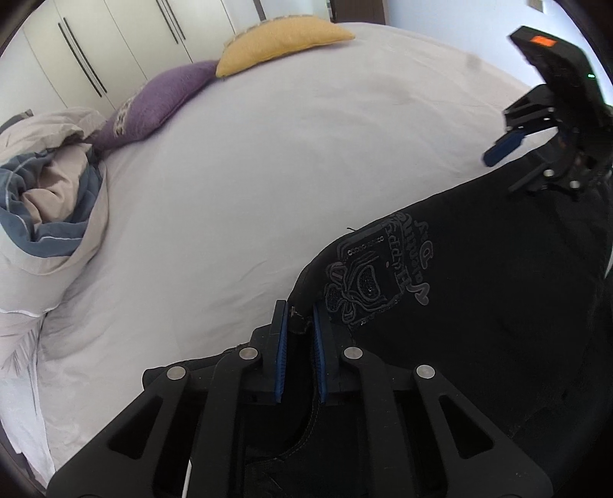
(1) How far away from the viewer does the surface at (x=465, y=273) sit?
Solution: 19.4 centimetres.
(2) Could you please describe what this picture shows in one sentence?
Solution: A gripper at the bottom of the view is at a piece of black fabric spread on a white bed, with another gripper at the upper right and purple and yellow cushions at the far edge.
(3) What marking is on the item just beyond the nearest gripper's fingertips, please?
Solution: A pale outlined graphic with lettering
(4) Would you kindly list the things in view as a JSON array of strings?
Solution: ["black fabric with a printed design", "white bed surface", "purple cushion", "yellow cushion", "bundled beige and blue-grey bedding", "white cabinet doors with dark handles", "gripper in the foreground", "second gripper at the upper right"]
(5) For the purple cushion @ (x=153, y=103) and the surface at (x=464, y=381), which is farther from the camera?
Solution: The purple cushion @ (x=153, y=103).
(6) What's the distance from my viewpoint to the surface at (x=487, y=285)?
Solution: 18.9 centimetres.
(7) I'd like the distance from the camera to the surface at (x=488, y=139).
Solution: 29.9 centimetres.
